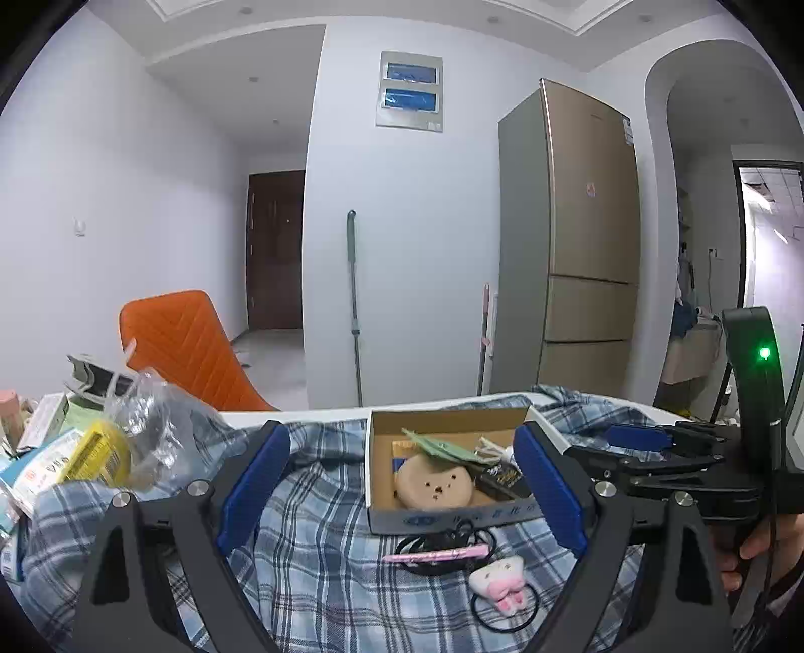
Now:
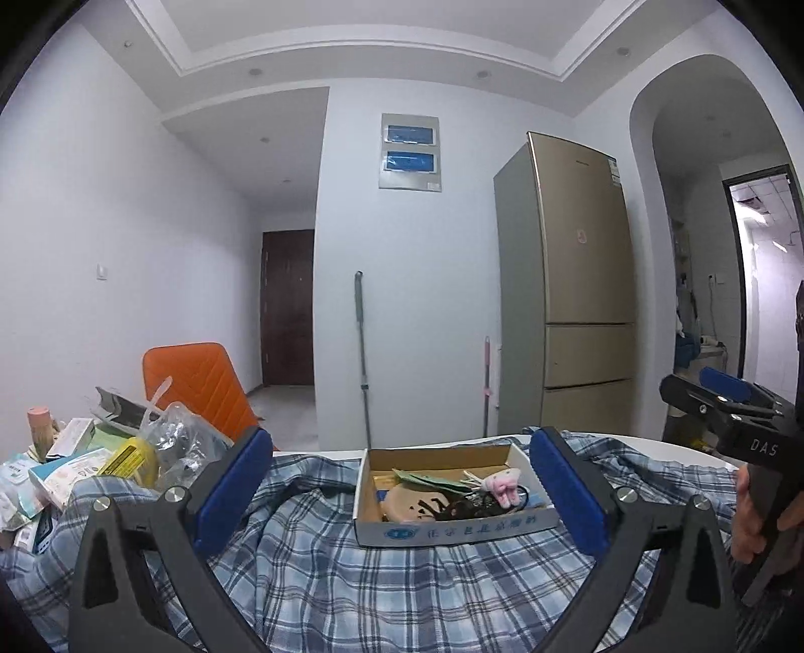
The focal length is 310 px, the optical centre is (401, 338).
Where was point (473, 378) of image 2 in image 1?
[468, 326]
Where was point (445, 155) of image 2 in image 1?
[448, 96]
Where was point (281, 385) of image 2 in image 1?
[267, 329]
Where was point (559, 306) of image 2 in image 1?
[563, 258]
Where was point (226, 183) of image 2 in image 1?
[212, 125]
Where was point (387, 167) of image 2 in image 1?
[385, 105]
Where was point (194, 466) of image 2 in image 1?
[170, 460]
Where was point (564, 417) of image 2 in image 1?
[562, 373]
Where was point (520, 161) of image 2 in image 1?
[530, 108]
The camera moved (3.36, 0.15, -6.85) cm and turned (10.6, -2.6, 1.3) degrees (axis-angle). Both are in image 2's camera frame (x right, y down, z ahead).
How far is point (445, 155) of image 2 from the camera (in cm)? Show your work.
Match in image 1: (448, 96)
Lens distortion: too large to triangulate
Depth by eye ~ 148.3 cm
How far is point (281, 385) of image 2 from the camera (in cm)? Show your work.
Match in image 1: (267, 329)
Lens distortion: too large to triangulate
Depth by eye ~ 411.7 cm
